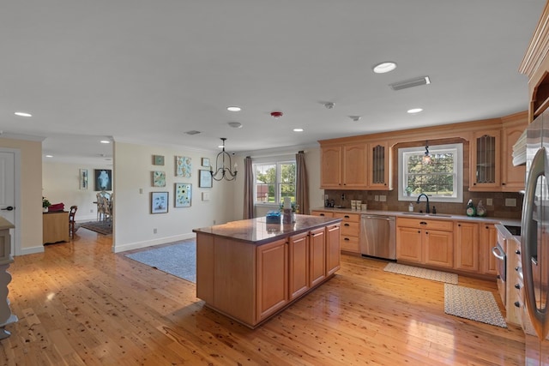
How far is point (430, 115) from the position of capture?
359cm

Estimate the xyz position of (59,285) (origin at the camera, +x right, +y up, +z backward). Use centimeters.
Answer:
(-292, -140, -355)

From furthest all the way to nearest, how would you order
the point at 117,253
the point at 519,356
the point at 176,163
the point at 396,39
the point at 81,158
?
the point at 81,158 → the point at 176,163 → the point at 117,253 → the point at 519,356 → the point at 396,39

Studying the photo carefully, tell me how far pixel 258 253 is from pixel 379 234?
2954 millimetres

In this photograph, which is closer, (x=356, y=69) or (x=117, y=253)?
(x=356, y=69)

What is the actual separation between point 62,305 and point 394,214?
4.86m

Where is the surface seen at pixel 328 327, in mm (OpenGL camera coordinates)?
(533, -1420, -2557)

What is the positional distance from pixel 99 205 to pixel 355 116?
914 centimetres

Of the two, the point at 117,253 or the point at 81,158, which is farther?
the point at 81,158

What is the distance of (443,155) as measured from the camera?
460cm

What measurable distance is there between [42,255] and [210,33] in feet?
19.3

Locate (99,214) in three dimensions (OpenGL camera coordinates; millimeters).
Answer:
(-6720, -1216, -10000)

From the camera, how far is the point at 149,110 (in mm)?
3320

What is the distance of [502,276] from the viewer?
9.65 feet

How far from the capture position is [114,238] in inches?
209

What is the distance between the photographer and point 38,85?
8.09 ft

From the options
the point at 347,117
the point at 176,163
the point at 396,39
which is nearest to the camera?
the point at 396,39

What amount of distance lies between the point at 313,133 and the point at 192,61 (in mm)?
3150

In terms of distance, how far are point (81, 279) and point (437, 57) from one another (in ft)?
16.5

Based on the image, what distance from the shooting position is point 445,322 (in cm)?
264

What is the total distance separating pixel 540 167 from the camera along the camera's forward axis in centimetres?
113

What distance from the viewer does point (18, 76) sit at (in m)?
2.26

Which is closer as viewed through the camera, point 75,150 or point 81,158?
point 75,150
